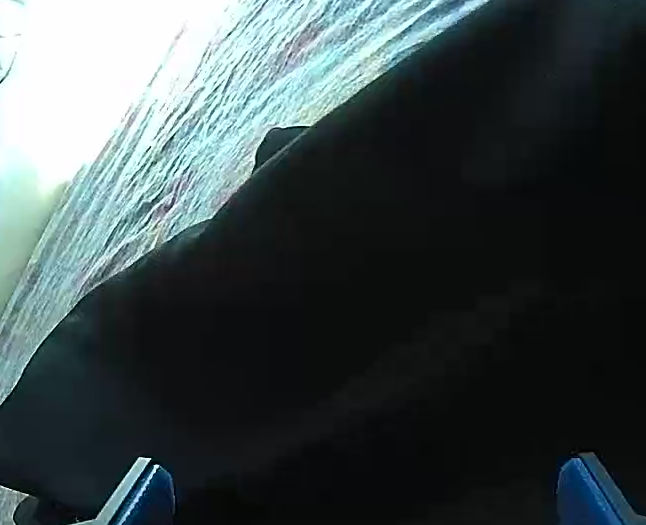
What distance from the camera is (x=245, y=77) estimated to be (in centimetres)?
60.8

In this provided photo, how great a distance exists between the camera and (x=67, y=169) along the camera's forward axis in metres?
1.299

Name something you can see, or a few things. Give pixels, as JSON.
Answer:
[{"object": "pants", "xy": [566, 217]}]

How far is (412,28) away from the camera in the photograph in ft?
1.190

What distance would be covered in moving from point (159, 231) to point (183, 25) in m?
0.788

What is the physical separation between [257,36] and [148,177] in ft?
0.687

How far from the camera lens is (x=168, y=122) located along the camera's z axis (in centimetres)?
79.4

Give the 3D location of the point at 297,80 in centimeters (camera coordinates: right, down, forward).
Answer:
(-2.2, -14.5, 47.8)

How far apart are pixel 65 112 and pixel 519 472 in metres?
1.420

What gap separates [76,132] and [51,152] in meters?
0.084

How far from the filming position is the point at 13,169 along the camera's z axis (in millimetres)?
1225

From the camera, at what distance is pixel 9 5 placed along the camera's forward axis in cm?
136.7

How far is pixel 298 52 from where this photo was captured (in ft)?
1.695

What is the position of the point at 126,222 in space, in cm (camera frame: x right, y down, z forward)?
(-23.0, -4.9, 69.9)

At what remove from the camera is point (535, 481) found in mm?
157
